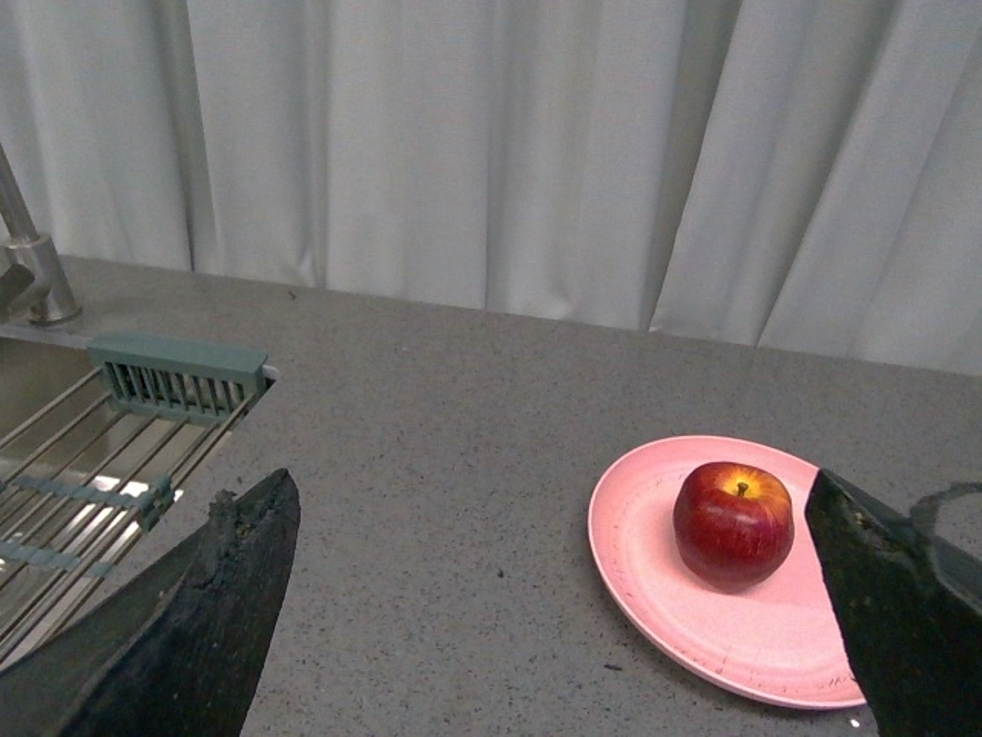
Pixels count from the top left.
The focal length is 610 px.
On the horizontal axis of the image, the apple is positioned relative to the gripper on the right.
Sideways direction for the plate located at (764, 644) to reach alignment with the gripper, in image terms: left.
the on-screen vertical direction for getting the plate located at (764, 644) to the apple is up
